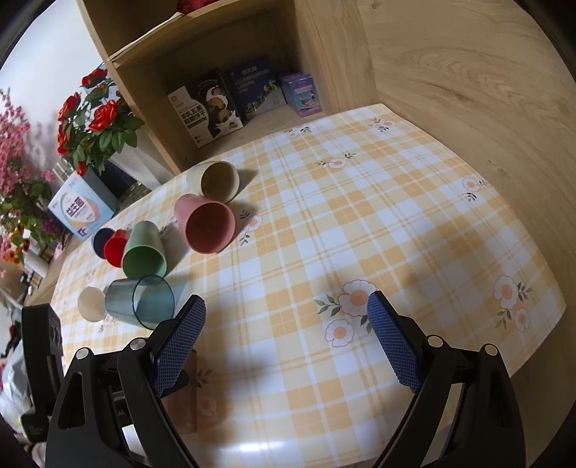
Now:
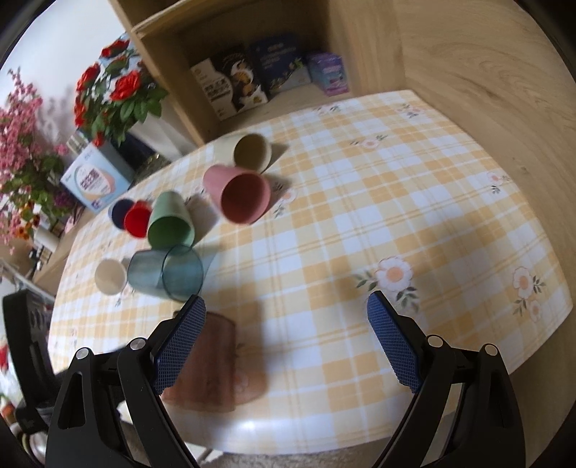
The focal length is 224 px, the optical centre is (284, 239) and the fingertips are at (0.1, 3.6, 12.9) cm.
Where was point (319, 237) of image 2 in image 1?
[282, 264]
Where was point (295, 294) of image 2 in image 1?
[258, 321]
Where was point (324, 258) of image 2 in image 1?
[286, 285]
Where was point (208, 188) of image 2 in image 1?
[178, 218]
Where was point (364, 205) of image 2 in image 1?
[328, 228]
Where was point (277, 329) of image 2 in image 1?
[242, 356]
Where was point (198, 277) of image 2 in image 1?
[170, 306]
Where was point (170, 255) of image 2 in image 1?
[144, 284]
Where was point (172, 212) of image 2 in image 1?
[145, 242]
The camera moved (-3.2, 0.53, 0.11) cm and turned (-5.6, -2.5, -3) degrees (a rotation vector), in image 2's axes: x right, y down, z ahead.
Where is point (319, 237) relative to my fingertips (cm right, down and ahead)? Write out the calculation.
In image 1: (282, 264)
Lens distortion: small
Without the rotation = (282, 264) rotated by (5.6, 2.5, 3) degrees = (291, 242)
Parallax in x = 291 - 319 = -28 px
Pixels from centre = 291 - 284 = 7 px
Depth = (focal length * move right - pixels from centre * move ahead) / parallax = (224 * (-3.2) - 7 * 0.11) / (-28) = (-716.8 - 0.77) / (-28) = -717.57 / (-28) = 25.6 cm
Right of the camera = (x - centre x) * depth / focal length = (319 - 284) * 25.6 / 224 = 4.0 cm
Down from the camera = (y - centre y) * depth / focal length = (237 - 239) * 25.6 / 224 = -0.2 cm
Offset = (right, down, depth) - fingertips = (4.0, -0.2, 25.6) - (0.1, 3.6, 12.9) = (3.9, -3.8, 12.7) cm
Between the fingers? no
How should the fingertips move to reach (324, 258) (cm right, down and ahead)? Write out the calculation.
In image 1: (286, 285)
Lens distortion: small
Without the rotation = (286, 285) rotated by (5.6, 2.5, 3) degrees = (294, 263)
Parallax in x = 294 - 324 = -30 px
Pixels from centre = 294 - 284 = 10 px
Depth = (focal length * move right - pixels from centre * move ahead) / parallax = (224 * (-3.2) - 10 * 0.11) / (-30) = (-716.8 - 1.1) / (-30) = -717.9 / (-30) = 23.9 cm
Right of the camera = (x - centre x) * depth / focal length = (324 - 284) * 23.9 / 224 = 4.3 cm
Down from the camera = (y - centre y) * depth / focal length = (258 - 239) * 23.9 / 224 = 2.0 cm
Offset = (right, down, depth) - fingertips = (4.3, 2.0, 23.9) - (0.1, 3.6, 12.9) = (4.2, -1.6, 11.0) cm
Between the fingers? no
